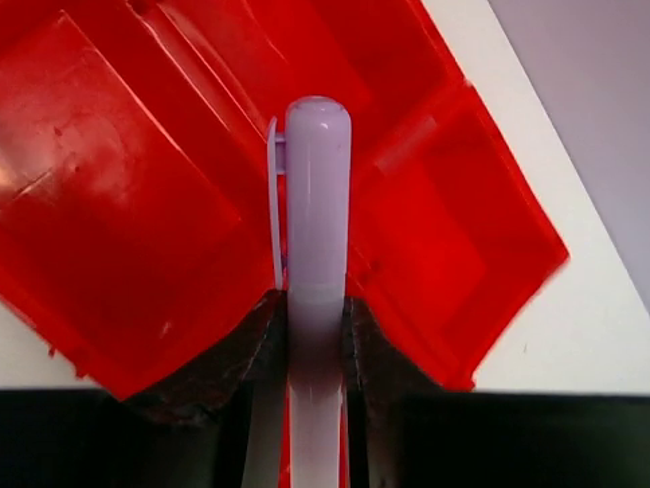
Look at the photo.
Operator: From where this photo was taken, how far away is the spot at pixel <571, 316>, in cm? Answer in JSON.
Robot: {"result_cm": 46.8}
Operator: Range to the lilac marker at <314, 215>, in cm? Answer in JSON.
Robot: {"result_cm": 11.7}
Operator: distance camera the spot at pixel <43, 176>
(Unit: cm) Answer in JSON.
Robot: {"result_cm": 26.5}
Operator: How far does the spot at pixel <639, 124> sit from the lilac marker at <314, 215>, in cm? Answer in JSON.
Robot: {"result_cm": 36.6}
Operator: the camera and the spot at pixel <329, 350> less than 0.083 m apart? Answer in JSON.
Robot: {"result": false}
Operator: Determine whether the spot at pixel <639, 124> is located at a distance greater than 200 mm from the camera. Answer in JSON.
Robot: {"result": true}
